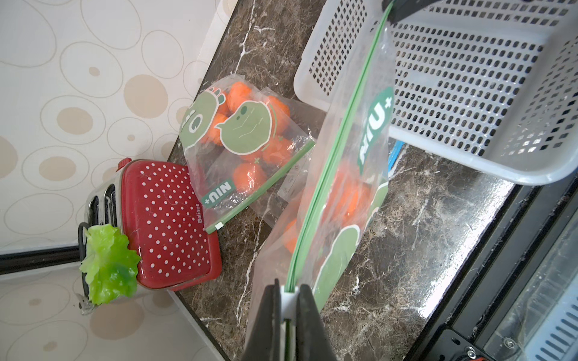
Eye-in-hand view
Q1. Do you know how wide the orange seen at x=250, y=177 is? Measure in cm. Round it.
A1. approx. 6 cm

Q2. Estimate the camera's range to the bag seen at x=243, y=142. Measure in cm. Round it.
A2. approx. 39 cm

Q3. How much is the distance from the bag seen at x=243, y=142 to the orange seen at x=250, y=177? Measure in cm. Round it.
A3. approx. 7 cm

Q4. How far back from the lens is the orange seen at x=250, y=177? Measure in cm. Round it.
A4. approx. 39 cm

